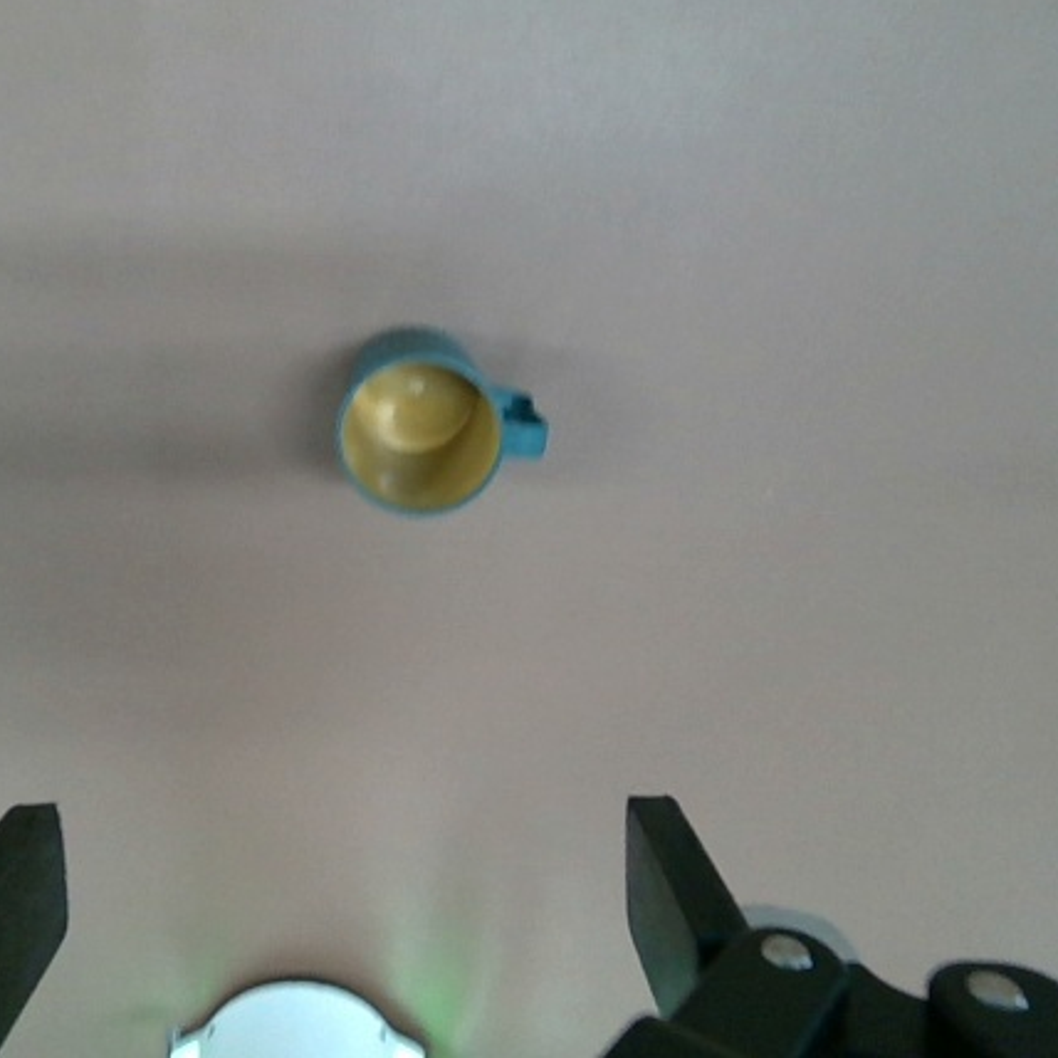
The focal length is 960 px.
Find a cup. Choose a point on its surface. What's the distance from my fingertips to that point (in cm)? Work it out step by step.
Where the fingertips would meet: at (346, 816), depth: about 16.4 cm
Cup: at (428, 428), depth: about 54.2 cm
Ahead = object depth - fingertip depth = 54.2 - 16.4 = 37.8 cm
Right of the fingertips: about 2.2 cm
Down from the fingertips: about -8.2 cm
Total distance = sqrt(ahead^2 + right^2 + down^2) = sqrt(37.8^2 + 2.2^2 + (-8.2)^2) = 38.7 cm
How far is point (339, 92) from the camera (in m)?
0.496
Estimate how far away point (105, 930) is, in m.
0.676
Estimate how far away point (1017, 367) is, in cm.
55.1
